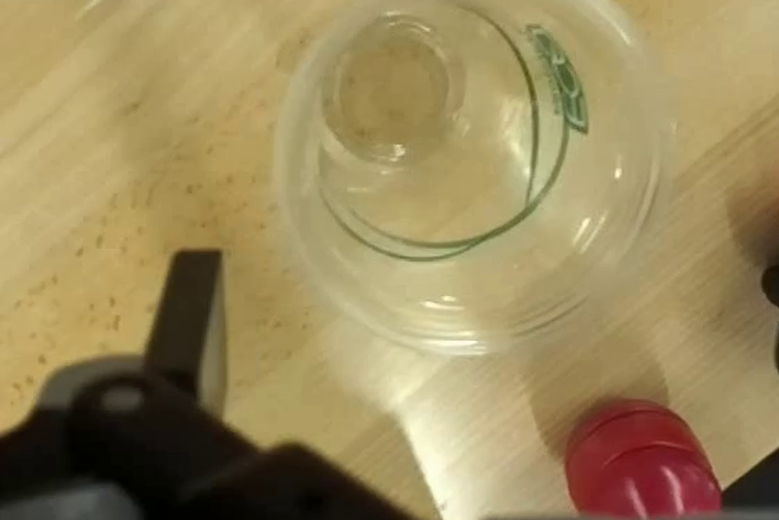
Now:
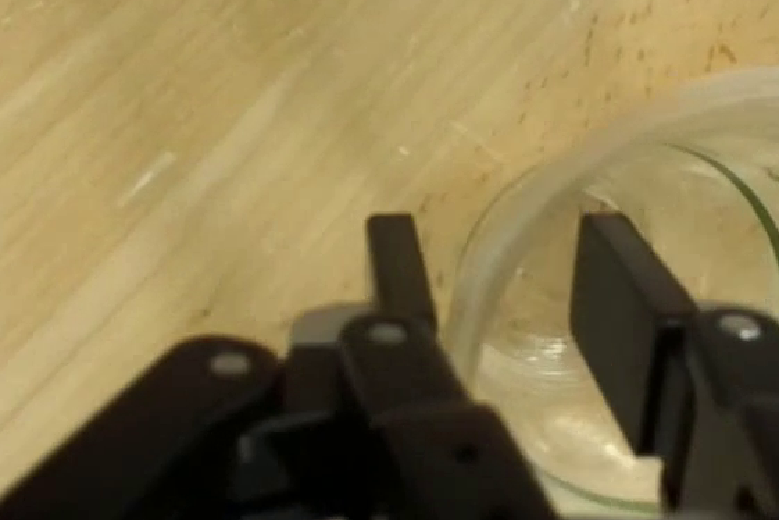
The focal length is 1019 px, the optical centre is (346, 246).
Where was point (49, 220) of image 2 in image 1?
[20, 26]
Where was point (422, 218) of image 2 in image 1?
[302, 48]
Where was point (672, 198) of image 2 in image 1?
[480, 50]
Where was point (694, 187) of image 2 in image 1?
[496, 43]
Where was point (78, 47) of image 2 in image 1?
out of view
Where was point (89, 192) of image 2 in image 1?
[52, 7]
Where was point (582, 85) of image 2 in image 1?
out of view
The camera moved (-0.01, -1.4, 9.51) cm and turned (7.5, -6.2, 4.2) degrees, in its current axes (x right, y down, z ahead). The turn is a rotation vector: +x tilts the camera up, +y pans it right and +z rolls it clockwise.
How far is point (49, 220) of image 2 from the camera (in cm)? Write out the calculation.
Same point in image 1: (20, 26)
Lens distortion: small
Without the rotation = (20, 26) rotated by (-7.5, 6.2, -4.2) degrees = (133, 186)
Parallax in x = 133 − 49 = 84 px
Pixels from centre = 133 − 346 = -213 px
Depth = (focal length × move right − pixels from centre × move ahead) ÷ parallax = (1019 × (-0.01) − (-213) × 9.51) ÷ 84 = (-10.19 − (-2025.63)) ÷ 84 = 2015.44 ÷ 84 = 24.0 cm
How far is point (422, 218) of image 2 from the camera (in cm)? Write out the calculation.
Same point in image 1: (302, 48)
Lens distortion: small
Without the rotation = (302, 48) rotated by (-7.5, 6.2, -4.2) degrees = (403, 183)
Parallax in y = 183 − 218 = -35 px
Pixels from centre = 183 − 246 = -63 px
Depth = (focal length × move down − pixels from centre × move ahead) ÷ parallax = (1019 × (-1.4) − (-63) × 9.51) ÷ (-35) = (-1426.6 − (-599.13)) ÷ (-35) = -827.47 ÷ (-35) = 23.6 cm
